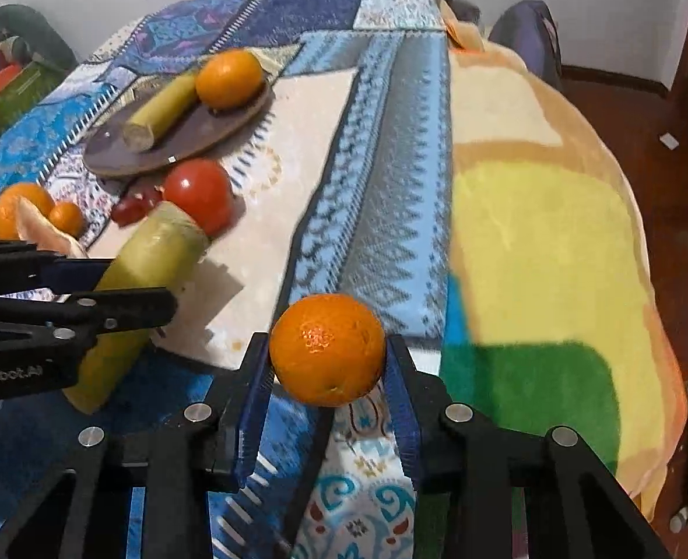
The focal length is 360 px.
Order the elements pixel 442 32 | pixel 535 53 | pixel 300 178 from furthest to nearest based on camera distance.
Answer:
1. pixel 535 53
2. pixel 442 32
3. pixel 300 178

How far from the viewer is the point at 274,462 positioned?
145mm

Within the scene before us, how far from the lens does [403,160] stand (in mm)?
234

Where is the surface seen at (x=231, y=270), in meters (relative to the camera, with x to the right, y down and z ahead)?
(-0.065, -0.005, 0.202)

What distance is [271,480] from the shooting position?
13.6cm

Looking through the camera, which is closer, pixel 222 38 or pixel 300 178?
pixel 300 178

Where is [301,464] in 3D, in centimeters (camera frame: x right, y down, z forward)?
(-1.8, 8.3, 14.5)

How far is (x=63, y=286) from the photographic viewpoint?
0.14 metres

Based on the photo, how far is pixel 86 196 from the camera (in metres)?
0.27

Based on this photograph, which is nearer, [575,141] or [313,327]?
[313,327]

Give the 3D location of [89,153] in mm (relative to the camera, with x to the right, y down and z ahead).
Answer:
(-242, -117, 266)

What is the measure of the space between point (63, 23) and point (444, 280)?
1843 mm

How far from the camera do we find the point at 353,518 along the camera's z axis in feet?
0.39

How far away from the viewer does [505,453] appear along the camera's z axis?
0.206ft

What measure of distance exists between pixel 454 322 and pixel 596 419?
0.313 ft

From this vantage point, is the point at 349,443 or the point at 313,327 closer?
the point at 313,327

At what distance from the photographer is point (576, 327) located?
0.16 metres

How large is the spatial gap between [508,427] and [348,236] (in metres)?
0.13

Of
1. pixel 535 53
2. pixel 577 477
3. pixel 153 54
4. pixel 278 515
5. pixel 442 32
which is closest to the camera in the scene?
pixel 577 477

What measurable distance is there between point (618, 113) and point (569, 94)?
259 millimetres

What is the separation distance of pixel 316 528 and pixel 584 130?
379mm

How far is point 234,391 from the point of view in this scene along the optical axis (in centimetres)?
8.4

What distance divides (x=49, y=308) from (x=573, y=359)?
228 millimetres
